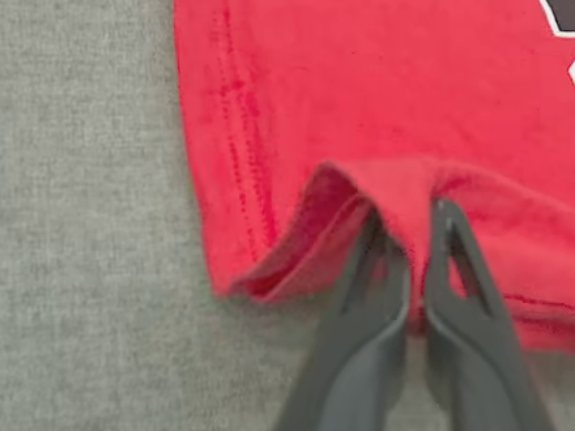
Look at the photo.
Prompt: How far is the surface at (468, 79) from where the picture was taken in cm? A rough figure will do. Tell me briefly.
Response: 22 cm from the camera.

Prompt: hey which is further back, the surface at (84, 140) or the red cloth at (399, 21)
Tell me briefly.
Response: Probably the red cloth at (399, 21).

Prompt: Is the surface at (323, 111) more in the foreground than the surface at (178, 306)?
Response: no

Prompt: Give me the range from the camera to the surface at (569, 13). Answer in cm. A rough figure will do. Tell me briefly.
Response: The camera is 25 cm from the surface at (569, 13).

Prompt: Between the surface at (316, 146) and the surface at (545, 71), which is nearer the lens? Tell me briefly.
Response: Pretty sure it's the surface at (316, 146).

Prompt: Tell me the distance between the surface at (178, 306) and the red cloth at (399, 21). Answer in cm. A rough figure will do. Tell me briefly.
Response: I'd say 13 cm.

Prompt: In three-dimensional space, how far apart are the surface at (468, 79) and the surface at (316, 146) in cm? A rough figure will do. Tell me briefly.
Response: Straight line: 7 cm.

